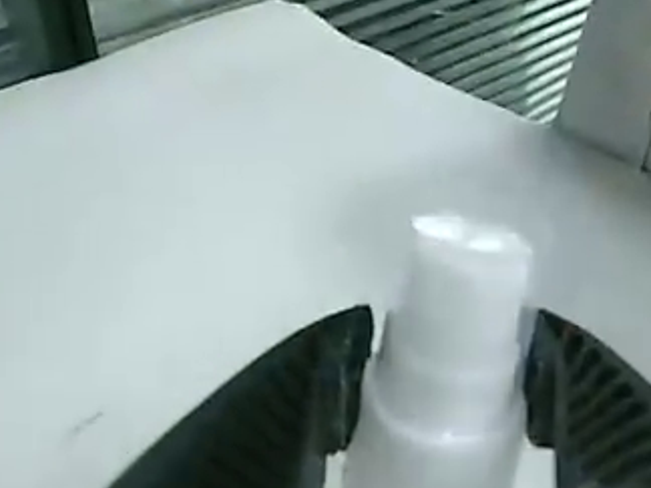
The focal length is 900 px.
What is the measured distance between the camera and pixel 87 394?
428 mm

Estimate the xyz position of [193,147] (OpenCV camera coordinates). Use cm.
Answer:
(-8.0, -6.0, 57.4)

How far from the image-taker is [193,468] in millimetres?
102

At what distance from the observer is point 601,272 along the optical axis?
471mm

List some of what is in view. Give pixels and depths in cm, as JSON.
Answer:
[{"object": "white worktop", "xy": [111, 237], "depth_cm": 50.9}]

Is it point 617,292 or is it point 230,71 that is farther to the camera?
point 230,71

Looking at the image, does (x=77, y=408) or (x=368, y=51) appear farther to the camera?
(x=368, y=51)

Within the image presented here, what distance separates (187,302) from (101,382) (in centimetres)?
5.8

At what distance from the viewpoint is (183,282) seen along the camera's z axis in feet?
1.575

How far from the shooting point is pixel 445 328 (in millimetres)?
124

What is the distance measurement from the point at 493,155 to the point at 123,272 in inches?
8.96

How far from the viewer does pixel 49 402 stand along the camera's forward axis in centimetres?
42.5

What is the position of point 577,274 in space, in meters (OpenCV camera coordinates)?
(0.133, 0.017, 0.470)

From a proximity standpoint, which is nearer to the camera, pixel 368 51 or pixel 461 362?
pixel 461 362

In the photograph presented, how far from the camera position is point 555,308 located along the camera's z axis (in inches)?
17.80

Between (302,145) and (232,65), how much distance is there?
0.114 meters

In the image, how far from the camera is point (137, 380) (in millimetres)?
431

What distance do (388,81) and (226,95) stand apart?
11.1 centimetres
